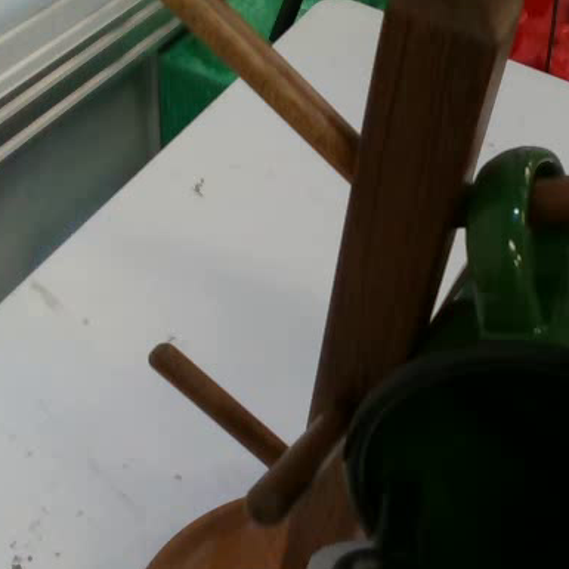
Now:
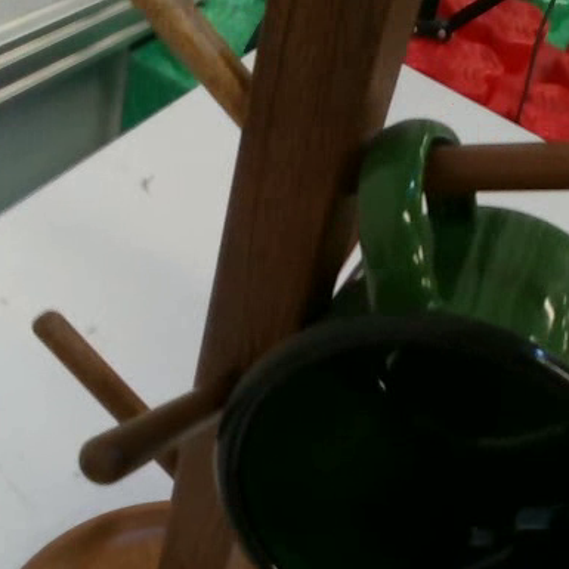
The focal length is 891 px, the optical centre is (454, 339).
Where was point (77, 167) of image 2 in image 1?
[132, 181]
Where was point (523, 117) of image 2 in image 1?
[553, 63]
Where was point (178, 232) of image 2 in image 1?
[236, 232]
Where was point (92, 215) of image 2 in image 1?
[153, 226]
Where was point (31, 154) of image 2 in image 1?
[82, 168]
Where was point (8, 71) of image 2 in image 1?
[50, 94]
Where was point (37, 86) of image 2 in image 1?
[79, 103]
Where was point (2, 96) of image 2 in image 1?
[48, 119]
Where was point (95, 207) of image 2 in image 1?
[155, 218]
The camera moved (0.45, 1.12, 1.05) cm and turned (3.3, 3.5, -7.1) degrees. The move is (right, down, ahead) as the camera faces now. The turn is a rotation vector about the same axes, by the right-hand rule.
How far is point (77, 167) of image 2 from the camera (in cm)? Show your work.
Same point in image 1: (132, 181)
Lens distortion: small
With the camera's turn undone = (132, 181) rotated by (-3.3, -3.5, 7.1) degrees = (92, 188)
Shift in y = 188 − 167 = 21 px
Pixels from centre = 188 − 339 = -151 px
Depth = (focal length × move down − pixels from centre × move ahead) / shift = (891 × 1.12 − (-151) × 1.05) / 21 = (997.92 − (-158.55)) / 21 = 1156.47 / 21 = 55.1 cm
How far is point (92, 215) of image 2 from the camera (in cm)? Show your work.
Same point in image 1: (153, 226)
Lens distortion: small
With the camera's turn undone = (153, 226) rotated by (-3.3, -3.5, 7.1) degrees = (107, 236)
Shift in y = 236 − 215 = 21 px
Pixels from centre = 236 − 339 = -103 px
Depth = (focal length × move down − pixels from centre × move ahead) / shift = (891 × 1.12 − (-103) × 1.05) / 21 = (997.92 − (-108.15)) / 21 = 1106.07 / 21 = 52.7 cm
